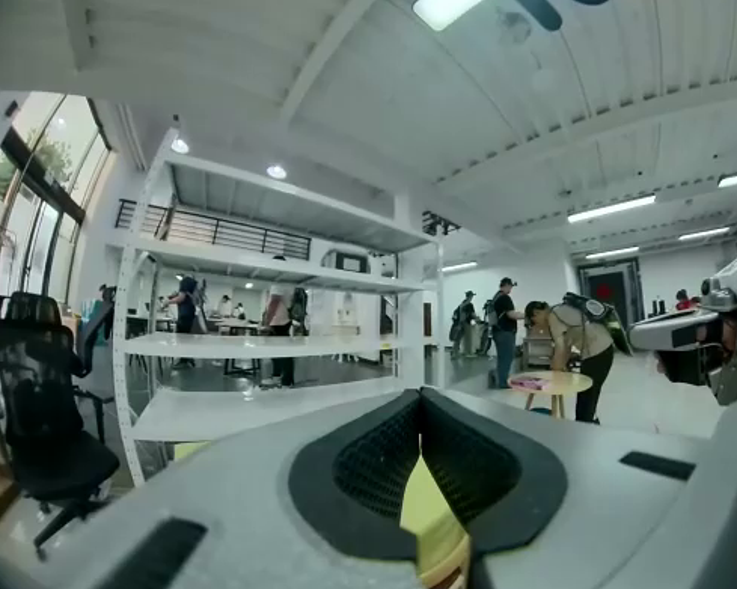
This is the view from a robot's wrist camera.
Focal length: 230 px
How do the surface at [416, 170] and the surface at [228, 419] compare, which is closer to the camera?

The surface at [228, 419]

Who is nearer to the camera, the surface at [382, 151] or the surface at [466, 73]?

The surface at [466, 73]

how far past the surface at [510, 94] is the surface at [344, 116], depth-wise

54 centimeters

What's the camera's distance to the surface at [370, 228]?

166 centimeters

